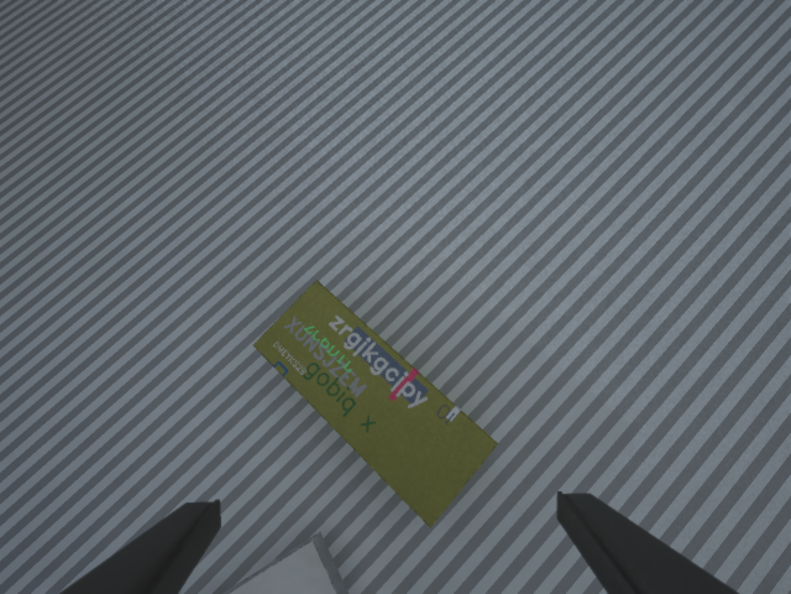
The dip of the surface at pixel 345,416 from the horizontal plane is 0 degrees.
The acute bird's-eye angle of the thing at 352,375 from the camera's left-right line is 42 degrees.
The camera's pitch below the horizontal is 73 degrees.
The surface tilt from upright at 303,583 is 90 degrees.
